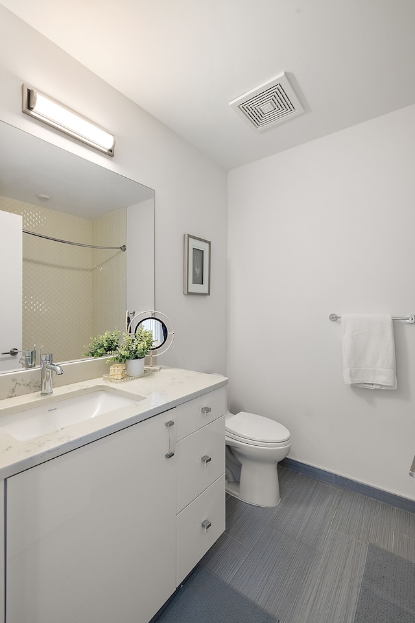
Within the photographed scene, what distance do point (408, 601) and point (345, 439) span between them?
860 mm

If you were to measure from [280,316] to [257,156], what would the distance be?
1.25 meters

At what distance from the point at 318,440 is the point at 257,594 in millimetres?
1073

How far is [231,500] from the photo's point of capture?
6.32 feet

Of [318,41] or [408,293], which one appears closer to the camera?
[318,41]

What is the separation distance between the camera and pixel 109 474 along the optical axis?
37.1 inches

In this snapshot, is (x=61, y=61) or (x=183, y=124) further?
(x=183, y=124)

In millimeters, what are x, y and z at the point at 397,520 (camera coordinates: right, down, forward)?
(1096, 1205, 1733)

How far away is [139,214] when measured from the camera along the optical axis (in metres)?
1.79

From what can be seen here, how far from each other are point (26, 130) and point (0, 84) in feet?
0.53

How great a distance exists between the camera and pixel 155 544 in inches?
43.4

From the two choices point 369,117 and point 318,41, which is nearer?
point 318,41

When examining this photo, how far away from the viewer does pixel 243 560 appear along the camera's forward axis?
1464 millimetres

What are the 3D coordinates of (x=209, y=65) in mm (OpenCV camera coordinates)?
(11, -1221, 1488)

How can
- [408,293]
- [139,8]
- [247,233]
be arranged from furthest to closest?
[247,233] → [408,293] → [139,8]

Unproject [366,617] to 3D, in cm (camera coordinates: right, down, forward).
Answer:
(63, 121, 119)

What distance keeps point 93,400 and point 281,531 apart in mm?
1264

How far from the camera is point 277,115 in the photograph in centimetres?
183

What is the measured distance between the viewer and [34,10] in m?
1.20

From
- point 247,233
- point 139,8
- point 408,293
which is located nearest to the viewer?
point 139,8

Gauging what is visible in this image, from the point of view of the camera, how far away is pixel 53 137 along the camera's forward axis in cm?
137

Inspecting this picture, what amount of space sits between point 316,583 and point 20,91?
2.47m

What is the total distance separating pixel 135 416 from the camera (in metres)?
1.02
